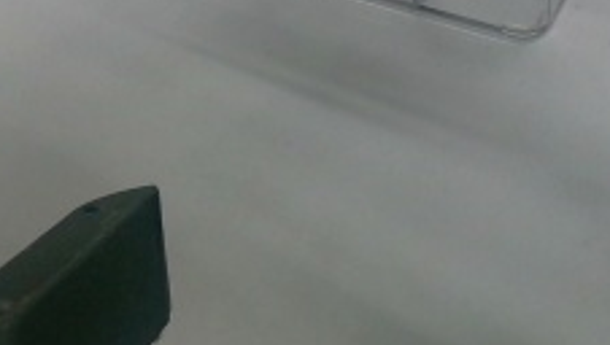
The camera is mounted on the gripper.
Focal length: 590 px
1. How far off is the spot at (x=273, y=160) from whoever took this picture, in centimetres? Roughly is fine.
Estimated at 18 centimetres.
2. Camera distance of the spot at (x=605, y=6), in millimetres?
Its depth is about 170 millimetres.
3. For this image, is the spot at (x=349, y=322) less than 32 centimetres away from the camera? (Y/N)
Y
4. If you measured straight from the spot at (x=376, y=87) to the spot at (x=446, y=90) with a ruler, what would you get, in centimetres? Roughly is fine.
Best guess: 2 centimetres.
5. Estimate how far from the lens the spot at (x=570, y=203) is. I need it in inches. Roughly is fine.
6 inches, roughly.
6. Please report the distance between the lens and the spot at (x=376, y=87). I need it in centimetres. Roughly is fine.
The camera is 18 centimetres from the spot at (x=376, y=87).
